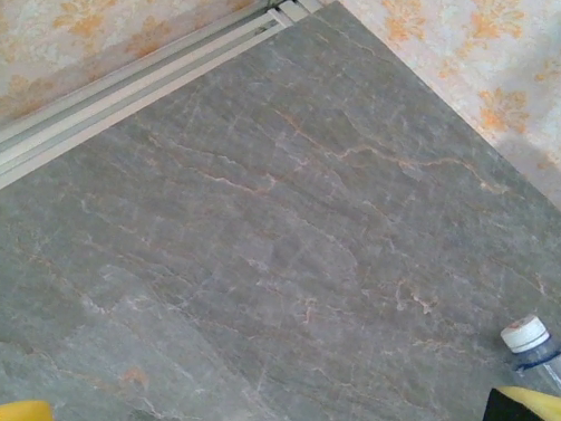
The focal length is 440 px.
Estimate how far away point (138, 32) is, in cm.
43.0
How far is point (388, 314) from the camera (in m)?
0.369
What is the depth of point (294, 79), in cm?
44.0
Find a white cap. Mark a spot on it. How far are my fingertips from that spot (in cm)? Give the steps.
Where the fingertips would meet: at (266, 412), depth ≈ 9.4 cm
White cap: at (523, 335), depth ≈ 35.1 cm
Ahead = object depth - fingertip depth = 35.1 - 9.4 = 25.7 cm
Right of the fingertips ≈ 21.0 cm
Down from the fingertips ≈ 3.4 cm
Straight-line distance = √(ahead² + right² + down²) = √(25.7² + 21.0² + 3.4²) = 33.4 cm
